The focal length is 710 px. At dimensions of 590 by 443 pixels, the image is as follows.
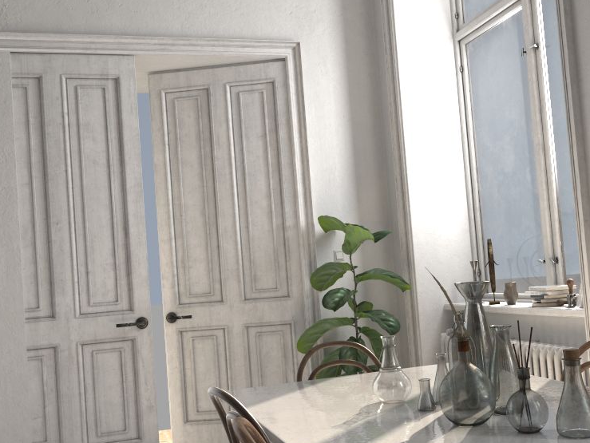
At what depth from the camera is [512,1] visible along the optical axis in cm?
446

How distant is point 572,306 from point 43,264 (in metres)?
3.27

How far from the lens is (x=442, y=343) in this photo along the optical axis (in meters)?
4.79

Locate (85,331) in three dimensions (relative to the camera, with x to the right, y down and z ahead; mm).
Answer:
(-1371, 724, 4688)

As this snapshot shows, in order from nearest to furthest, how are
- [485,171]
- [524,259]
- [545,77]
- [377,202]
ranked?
[545,77] → [524,259] → [485,171] → [377,202]

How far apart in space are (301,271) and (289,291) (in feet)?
0.57

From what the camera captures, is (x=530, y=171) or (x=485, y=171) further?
(x=485, y=171)

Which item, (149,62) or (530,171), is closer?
(530,171)

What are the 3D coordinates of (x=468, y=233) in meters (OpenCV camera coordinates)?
(1.25, 0.09, 5.08)

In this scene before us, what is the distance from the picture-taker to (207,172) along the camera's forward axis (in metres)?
5.27

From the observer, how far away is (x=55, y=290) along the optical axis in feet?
15.3

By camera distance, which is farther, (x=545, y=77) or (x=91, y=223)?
(x=91, y=223)

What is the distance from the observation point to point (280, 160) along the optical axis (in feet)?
17.0

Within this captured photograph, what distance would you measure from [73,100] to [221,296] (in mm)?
1698

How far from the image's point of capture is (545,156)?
13.9ft

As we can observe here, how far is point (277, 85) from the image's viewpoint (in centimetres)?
522

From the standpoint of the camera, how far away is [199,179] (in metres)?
5.28

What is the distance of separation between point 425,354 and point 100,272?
2.29 metres

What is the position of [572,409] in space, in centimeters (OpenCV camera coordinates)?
(68, 46, 169)

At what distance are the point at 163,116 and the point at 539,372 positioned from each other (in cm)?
320

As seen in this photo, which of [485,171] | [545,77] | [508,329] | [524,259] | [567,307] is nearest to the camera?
[508,329]

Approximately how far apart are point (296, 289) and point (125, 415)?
1441 millimetres

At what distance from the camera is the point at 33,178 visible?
185 inches
